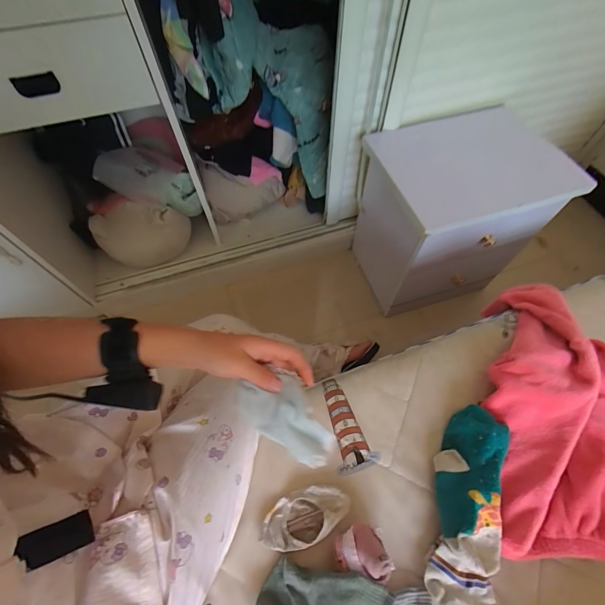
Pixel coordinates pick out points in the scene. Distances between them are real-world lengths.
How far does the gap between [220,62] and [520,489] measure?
3.591 ft

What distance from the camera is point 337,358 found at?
35.28 inches

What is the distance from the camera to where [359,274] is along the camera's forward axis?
1.240 metres

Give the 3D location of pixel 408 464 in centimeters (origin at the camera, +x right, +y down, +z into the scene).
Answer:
(16.2, 24.8, 48.3)

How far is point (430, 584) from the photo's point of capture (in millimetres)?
402

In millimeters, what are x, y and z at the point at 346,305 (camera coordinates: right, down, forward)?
(186, 11, 1348)

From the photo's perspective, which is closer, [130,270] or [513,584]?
[513,584]

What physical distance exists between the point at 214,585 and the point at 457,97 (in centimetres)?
111.0

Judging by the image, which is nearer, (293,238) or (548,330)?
(548,330)

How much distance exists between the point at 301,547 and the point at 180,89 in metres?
0.993

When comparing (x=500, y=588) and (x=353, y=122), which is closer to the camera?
(x=500, y=588)

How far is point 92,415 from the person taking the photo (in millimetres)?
421

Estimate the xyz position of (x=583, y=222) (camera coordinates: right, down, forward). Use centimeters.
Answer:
(113.3, -32.5, 127.7)

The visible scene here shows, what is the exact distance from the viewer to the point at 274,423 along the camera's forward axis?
34.5 cm

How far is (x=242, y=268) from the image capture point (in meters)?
1.070

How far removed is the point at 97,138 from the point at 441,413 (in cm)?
110.2

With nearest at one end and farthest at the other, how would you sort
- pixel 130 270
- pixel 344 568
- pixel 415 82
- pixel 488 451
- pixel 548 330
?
pixel 344 568 < pixel 488 451 < pixel 548 330 < pixel 415 82 < pixel 130 270

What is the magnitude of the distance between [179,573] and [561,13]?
1253 mm

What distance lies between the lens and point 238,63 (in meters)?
0.796

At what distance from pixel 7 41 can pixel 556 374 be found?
1.000 metres

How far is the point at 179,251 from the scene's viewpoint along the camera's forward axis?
987 mm

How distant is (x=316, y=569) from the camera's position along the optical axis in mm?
407

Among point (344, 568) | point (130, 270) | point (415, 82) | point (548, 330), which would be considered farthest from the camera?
point (130, 270)
